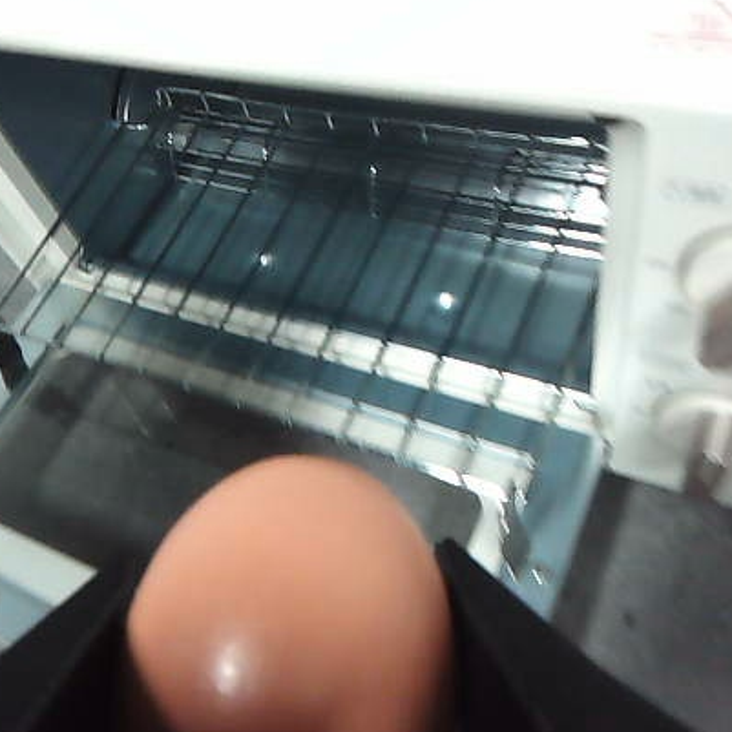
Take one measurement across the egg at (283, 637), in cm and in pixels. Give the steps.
True span ≈ 3.9 cm
Endpoints: (126, 637), (449, 637)
Span in the image = 449 - 126 = 323 px
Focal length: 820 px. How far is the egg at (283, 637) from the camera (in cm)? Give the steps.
Depth = focal length * true span / span in the image = 820 * 3.9 / 323 = 9.9 cm
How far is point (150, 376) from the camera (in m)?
0.436
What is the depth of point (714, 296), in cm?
20.9
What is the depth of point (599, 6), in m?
0.196
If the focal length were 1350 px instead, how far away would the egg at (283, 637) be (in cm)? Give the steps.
Depth = focal length * true span / span in the image = 1350 * 3.9 / 323 = 16.3 cm
